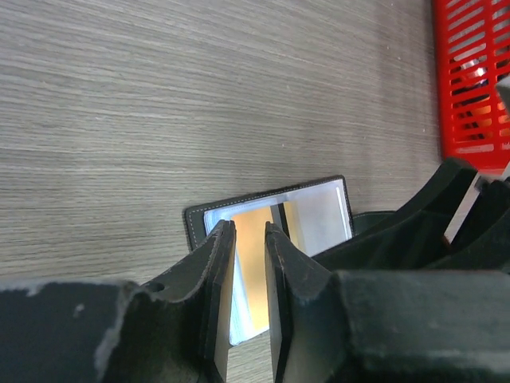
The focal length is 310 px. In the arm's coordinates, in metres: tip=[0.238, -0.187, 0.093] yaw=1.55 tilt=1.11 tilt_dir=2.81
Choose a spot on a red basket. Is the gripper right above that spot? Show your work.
Red basket: at (472, 27)
Going straight down, the gripper lands at: (191, 233)
Gap right in the image ≈ 0.321 m
Gap up in the image ≈ 0.244 m
Image right, in the arm's axes = (cos(yaw), sin(yaw)) = (cos(1.55), sin(1.55)) = (0.021, 1.000)
Image up, in the arm's axes = (-sin(yaw), cos(yaw)) = (-1.000, 0.021)
Move = gap right × image right + gap up × image up = 0.321 × (0.021, 1.000) + 0.244 × (-1.000, 0.021) = (-0.237, 0.326) m
Goal = tip + move = (0.238, -0.187) + (-0.237, 0.326) = (0.001, 0.139) m
Length of the move = √((-0.237)² + 0.326²) = 0.403 m
Lined up (within 0.02 m)? 0.403 ≥ 0.02, so no
